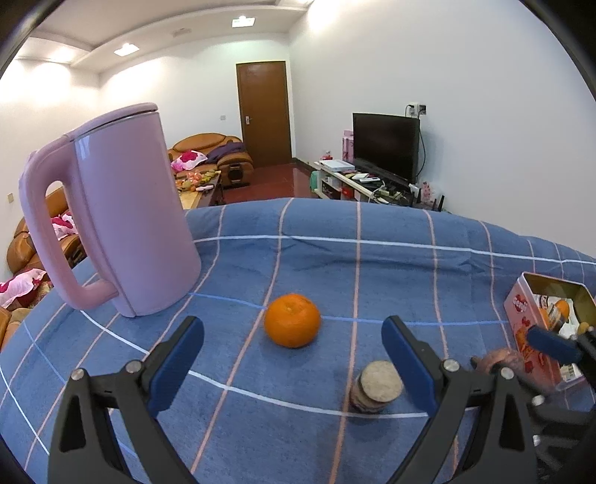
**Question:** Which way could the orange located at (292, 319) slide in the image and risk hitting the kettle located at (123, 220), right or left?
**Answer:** Left.

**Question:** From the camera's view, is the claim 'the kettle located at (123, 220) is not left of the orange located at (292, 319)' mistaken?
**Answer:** Yes.

